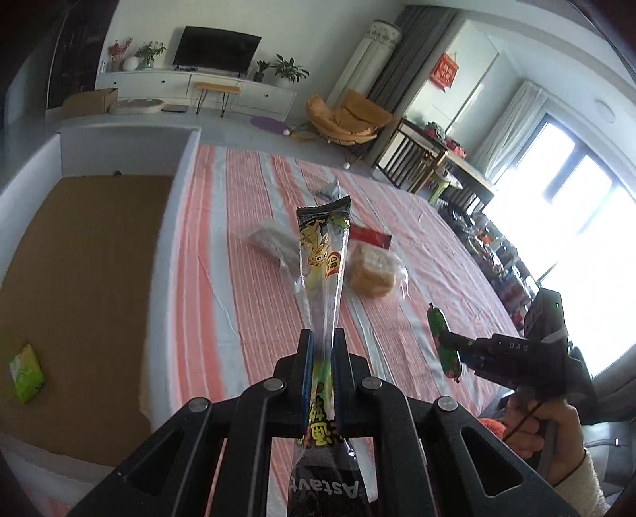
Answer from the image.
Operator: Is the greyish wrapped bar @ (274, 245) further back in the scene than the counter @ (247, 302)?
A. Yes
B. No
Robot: A.
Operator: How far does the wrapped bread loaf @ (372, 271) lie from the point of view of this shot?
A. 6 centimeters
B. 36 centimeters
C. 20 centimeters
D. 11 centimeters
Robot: B.
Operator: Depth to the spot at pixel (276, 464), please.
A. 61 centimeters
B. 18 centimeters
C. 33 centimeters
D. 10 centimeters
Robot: B.
